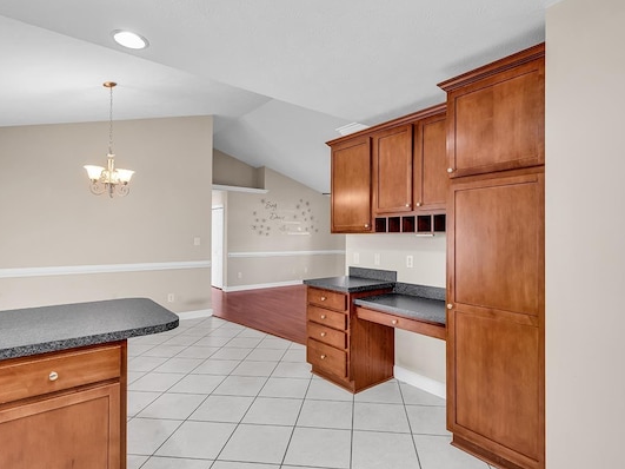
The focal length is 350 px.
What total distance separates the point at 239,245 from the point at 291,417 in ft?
19.6

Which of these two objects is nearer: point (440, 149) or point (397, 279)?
point (440, 149)

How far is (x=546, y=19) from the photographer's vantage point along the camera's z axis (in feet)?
5.25

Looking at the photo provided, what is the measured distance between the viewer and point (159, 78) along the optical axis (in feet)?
12.7

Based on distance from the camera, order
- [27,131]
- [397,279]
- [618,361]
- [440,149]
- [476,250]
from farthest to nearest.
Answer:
[27,131] → [397,279] → [440,149] → [476,250] → [618,361]

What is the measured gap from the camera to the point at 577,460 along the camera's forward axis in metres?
1.51

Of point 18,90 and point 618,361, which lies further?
point 18,90

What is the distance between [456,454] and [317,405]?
3.42 feet

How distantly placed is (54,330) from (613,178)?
2.44 m

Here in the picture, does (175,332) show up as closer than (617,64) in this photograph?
No

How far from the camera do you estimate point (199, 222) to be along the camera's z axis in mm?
5649

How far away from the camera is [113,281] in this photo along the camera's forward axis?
5007mm

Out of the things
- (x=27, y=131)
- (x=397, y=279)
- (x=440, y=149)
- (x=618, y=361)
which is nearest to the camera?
(x=618, y=361)

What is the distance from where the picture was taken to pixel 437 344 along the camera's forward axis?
2.88 m

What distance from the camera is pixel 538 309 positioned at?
1738 millimetres

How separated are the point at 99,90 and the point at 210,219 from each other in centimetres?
237

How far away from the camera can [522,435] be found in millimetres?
1833

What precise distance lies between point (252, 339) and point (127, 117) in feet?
11.7

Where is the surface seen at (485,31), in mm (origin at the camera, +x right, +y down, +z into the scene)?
(909, -1065, 1793)

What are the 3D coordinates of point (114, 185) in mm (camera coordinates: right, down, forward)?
(-2518, -624, 4515)

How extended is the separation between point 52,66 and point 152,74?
0.86 metres

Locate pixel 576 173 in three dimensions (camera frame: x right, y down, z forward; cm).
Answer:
(118, -27, 152)

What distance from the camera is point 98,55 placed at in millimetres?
3181
